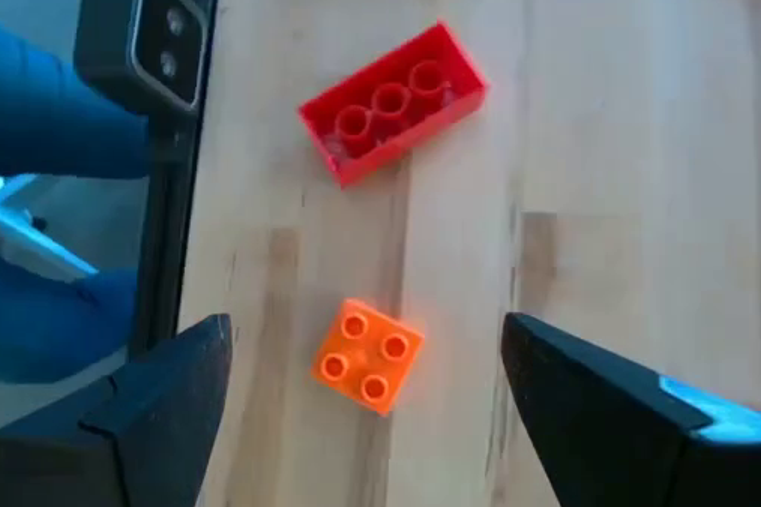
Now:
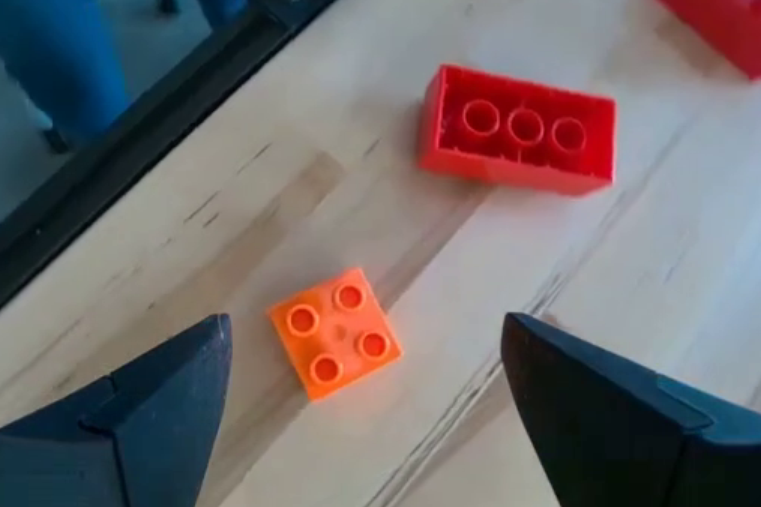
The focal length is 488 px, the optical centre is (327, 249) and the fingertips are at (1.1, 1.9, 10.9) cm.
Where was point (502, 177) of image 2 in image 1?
[409, 143]
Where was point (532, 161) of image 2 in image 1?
[415, 120]
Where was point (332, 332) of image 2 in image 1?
[359, 359]
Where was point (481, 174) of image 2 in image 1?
[390, 155]
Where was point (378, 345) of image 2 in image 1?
[399, 345]
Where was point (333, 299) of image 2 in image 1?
[344, 335]
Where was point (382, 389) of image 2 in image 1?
[429, 375]
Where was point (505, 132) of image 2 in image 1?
[378, 117]
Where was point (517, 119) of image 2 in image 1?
[380, 99]
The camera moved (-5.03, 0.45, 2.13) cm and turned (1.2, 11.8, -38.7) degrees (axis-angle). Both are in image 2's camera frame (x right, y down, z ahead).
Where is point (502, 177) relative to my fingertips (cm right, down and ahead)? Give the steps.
Same point in image 1: (409, 143)
Lens distortion: small
With the camera's turn undone = (409, 143) rotated by (-1.2, -11.8, 38.7) degrees = (358, 196)
Shift in x = 358 - 502 = -144 px
Pixels from centre = 358 - 327 = 31 px
Depth = (focal length * move right - pixels from centre * move ahead) / shift = (488 * (-5.03) - 31 * 2.13) / (-144) = (-2454.64 - 66.03) / (-144) = -2520.67 / (-144) = 17.5 cm
Right of the camera = (x - centre x) * depth / focal length = (502 - 327) * 17.5 / 488 = 6.3 cm
Down from the camera = (y - centre y) * depth / focal length = (177 - 249) * 17.5 / 488 = -2.6 cm
From the fingertips = (right, down, depth) - fingertips = (6.3, -2.6, 17.5) - (1.1, 1.9, 10.9) = (5.2, -4.5, 6.6) cm
Between the fingers? no
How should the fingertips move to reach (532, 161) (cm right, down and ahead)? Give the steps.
Same point in image 1: (415, 120)
Lens distortion: small
With the camera's turn undone = (415, 120) rotated by (-1.2, -11.8, 38.7) degrees = (376, 182)
Shift in x = 376 - 532 = -156 px
Pixels from centre = 376 - 327 = 49 px
Depth = (focal length * move right - pixels from centre * move ahead) / shift = (488 * (-5.03) - 49 * 2.13) / (-156) = (-2454.64 - 104.37) / (-156) = -2559.01 / (-156) = 16.4 cm
Right of the camera = (x - centre x) * depth / focal length = (532 - 327) * 16.4 / 488 = 6.9 cm
Down from the camera = (y - centre y) * depth / focal length = (161 - 249) * 16.4 / 488 = -3.0 cm
From the fingertips = (right, down, depth) - fingertips = (6.9, -3.0, 16.4) - (1.1, 1.9, 10.9) = (5.8, -4.9, 5.5) cm
Between the fingers? no
